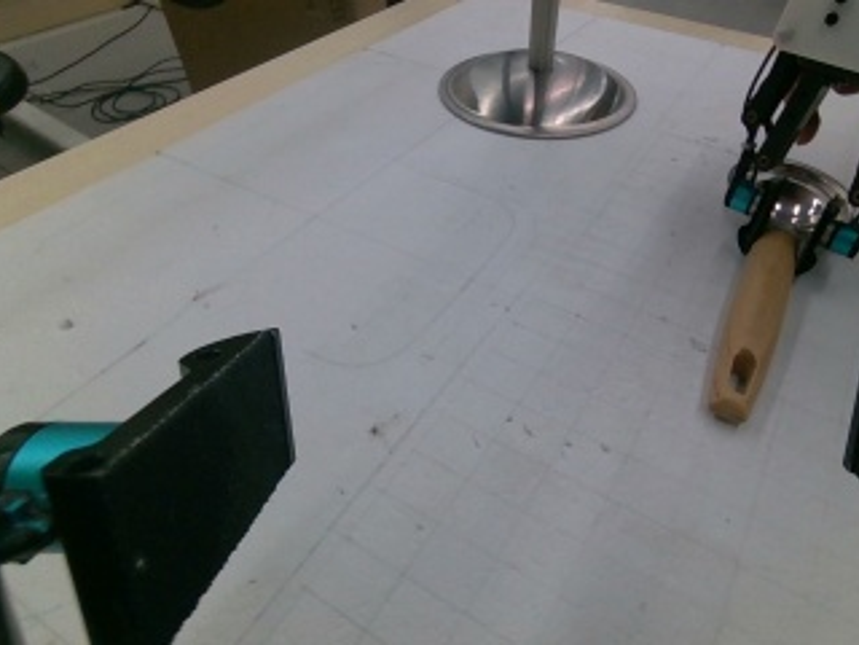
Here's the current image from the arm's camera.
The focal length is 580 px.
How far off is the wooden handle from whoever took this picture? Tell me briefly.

Looking through the camera, the wooden handle is about 25.3 centimetres away.

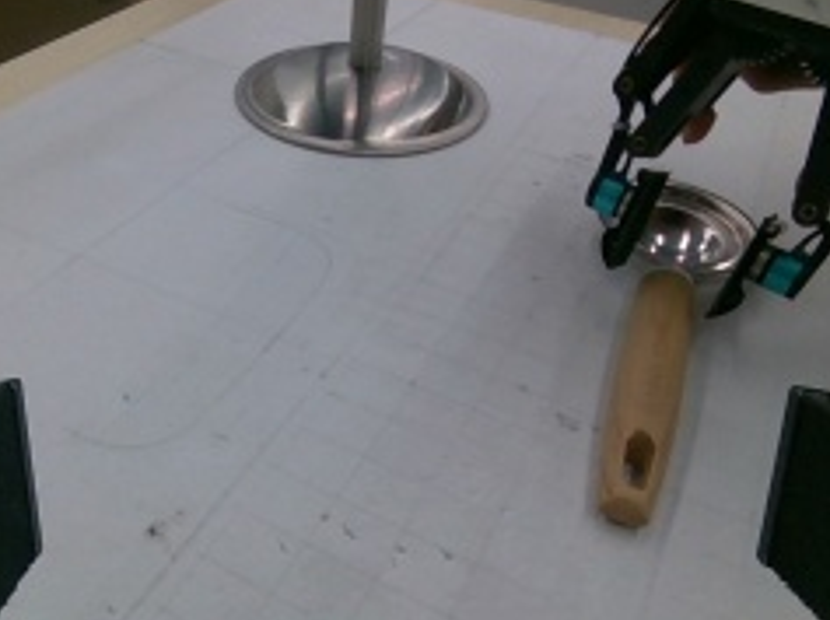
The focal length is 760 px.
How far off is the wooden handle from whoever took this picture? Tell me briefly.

Looking through the camera, the wooden handle is about 25.5 centimetres away.

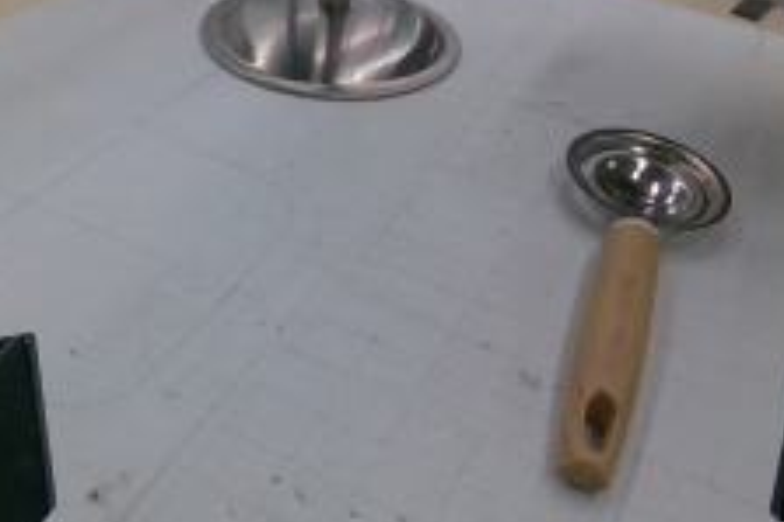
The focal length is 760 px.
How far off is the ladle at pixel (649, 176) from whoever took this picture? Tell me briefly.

Looking through the camera, the ladle at pixel (649, 176) is about 34.4 centimetres away.

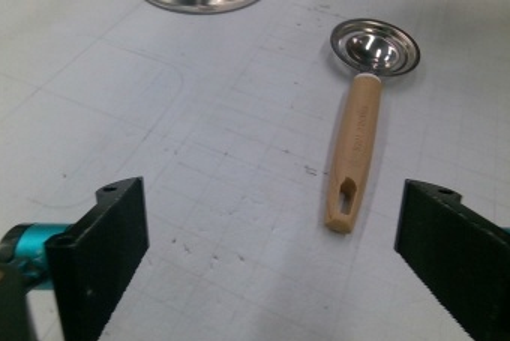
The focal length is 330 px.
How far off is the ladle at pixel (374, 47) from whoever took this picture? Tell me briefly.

Looking through the camera, the ladle at pixel (374, 47) is about 27.1 centimetres away.

